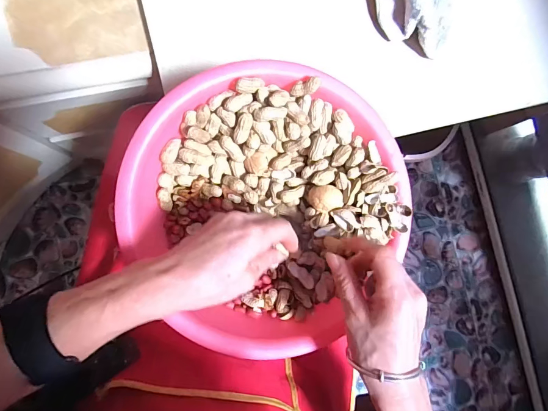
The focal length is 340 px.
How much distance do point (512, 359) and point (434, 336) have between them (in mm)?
213

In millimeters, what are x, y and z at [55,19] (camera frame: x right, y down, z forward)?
(-247, -211, 391)

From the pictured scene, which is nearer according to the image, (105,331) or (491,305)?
(105,331)

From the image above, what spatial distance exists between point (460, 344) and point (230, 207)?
0.79m

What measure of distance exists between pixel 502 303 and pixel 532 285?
8.6 cm

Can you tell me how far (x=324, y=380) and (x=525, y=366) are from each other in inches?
30.50

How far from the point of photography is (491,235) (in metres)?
0.85

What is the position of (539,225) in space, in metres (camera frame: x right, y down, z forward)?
(0.657, 0.049, 0.854)

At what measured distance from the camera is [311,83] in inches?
12.22

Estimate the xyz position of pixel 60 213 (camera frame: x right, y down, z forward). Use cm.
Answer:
(-45.8, 1.8, 74.0)

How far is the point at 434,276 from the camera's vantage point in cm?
86.1

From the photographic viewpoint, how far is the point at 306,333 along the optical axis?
33.1 centimetres

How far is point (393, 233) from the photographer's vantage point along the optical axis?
335 mm

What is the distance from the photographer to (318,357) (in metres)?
0.38

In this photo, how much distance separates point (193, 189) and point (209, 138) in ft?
0.17

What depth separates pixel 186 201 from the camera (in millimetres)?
344

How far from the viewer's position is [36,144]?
56.4 cm

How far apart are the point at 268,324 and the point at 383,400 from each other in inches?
4.84

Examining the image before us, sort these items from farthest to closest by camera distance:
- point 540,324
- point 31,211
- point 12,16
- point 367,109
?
point 540,324 → point 31,211 → point 12,16 → point 367,109

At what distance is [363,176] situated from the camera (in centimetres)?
33.5

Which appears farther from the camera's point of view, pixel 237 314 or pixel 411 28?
pixel 411 28

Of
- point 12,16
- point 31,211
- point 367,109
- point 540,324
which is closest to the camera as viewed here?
point 367,109

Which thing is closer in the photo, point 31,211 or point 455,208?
point 31,211
